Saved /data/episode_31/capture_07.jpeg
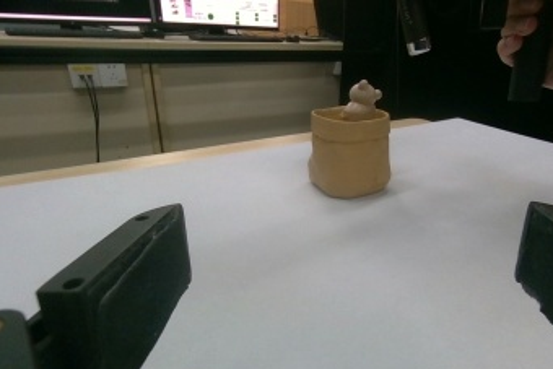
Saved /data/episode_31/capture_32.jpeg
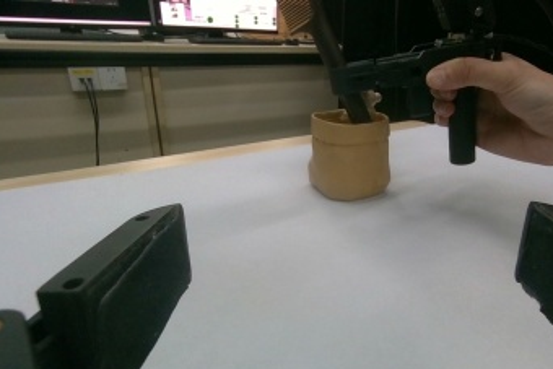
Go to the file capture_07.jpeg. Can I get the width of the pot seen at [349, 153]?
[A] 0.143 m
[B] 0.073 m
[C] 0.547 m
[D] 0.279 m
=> [B]
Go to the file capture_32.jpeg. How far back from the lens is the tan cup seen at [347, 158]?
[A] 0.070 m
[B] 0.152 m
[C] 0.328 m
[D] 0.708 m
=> [C]
